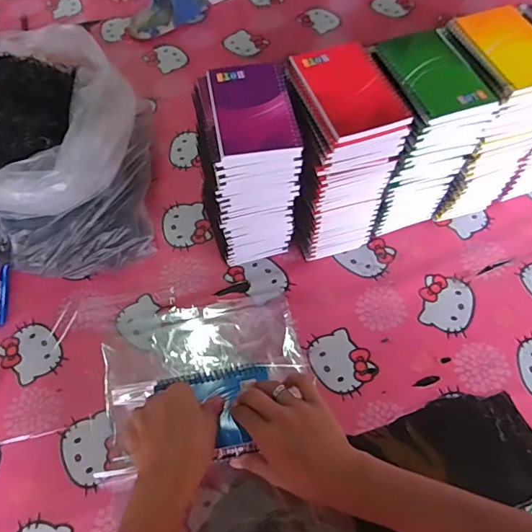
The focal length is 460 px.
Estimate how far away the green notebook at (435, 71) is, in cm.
50.1
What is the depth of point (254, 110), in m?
0.475
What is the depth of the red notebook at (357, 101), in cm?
48.7
